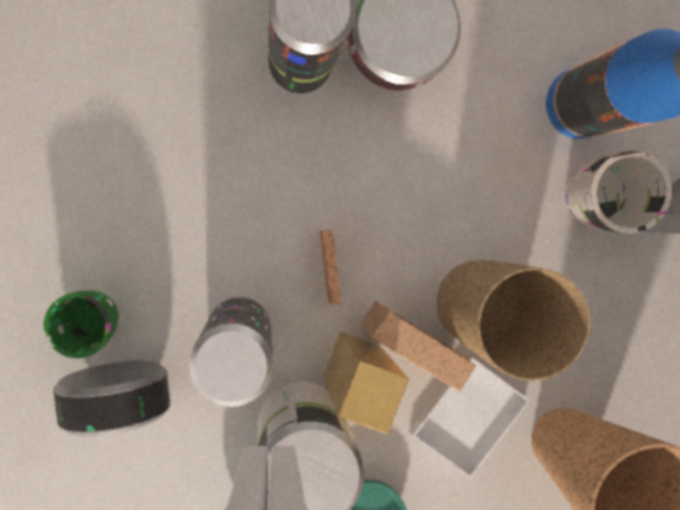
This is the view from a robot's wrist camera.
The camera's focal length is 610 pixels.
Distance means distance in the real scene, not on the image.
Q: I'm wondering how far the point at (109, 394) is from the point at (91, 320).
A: about 9.4 centimeters
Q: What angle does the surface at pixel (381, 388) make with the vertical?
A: about 90 degrees
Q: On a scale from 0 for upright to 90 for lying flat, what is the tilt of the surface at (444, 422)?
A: about 90 degrees
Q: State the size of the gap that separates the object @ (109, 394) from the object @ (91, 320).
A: about 1.7 centimeters
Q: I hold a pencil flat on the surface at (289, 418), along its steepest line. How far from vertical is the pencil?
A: about 0 degrees
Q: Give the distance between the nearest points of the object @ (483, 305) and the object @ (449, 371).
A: about 0.7 centimeters
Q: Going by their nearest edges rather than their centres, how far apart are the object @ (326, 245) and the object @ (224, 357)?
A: about 5.1 centimeters
